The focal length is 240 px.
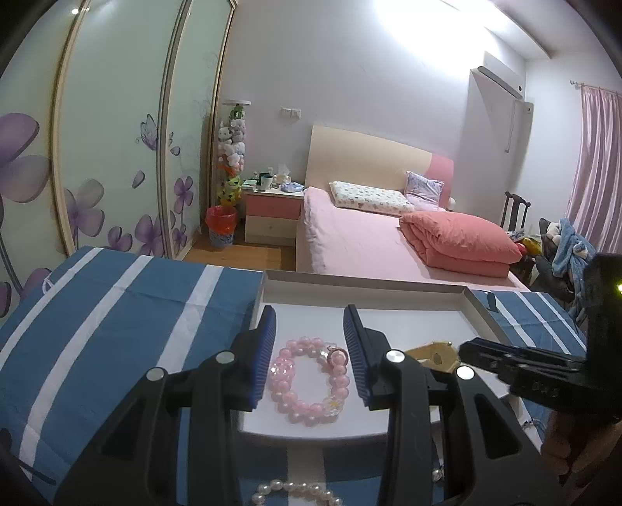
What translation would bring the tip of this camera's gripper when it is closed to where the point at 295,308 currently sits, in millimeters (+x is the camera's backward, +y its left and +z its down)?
(-163, 18, 33)

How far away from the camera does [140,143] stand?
88.1 cm

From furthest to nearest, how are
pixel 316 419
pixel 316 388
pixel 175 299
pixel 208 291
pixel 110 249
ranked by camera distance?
pixel 110 249, pixel 208 291, pixel 175 299, pixel 316 388, pixel 316 419

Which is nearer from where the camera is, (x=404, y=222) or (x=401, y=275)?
(x=401, y=275)

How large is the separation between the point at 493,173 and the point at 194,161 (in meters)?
3.140

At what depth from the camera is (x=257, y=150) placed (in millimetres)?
1946

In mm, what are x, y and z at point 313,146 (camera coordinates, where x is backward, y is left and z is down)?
(-1912, -27, -926)

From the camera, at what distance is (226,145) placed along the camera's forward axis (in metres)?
1.705

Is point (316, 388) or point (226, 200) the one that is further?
point (226, 200)

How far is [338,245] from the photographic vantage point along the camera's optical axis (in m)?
1.195

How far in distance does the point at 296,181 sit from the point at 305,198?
0.354 meters

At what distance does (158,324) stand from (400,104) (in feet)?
7.817

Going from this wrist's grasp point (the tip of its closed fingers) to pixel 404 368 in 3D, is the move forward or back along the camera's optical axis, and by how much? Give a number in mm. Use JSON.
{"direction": "back", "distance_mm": 61}

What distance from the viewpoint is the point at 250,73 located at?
1.606 metres

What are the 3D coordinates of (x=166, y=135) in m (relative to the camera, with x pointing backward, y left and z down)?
(-1.063, 0.820, -0.676)

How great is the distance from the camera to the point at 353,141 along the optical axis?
1.914 metres

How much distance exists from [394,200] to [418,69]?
1.409 meters

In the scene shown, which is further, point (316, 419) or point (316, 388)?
point (316, 388)

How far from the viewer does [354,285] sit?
31.7 cm

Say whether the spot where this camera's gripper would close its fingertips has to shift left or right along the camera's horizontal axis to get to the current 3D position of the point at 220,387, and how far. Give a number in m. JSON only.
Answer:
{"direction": "left", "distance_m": 0.027}

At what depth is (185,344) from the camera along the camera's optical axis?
213mm

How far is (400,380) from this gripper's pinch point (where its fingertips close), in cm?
7.2

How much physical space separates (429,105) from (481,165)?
3.092ft

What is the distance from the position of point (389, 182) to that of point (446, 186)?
2.128 ft

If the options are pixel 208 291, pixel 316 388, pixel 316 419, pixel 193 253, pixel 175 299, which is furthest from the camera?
pixel 193 253

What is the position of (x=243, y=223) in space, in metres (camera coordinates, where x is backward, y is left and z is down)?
(-2.028, 0.581, -0.266)

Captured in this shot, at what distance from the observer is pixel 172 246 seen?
4.626 feet
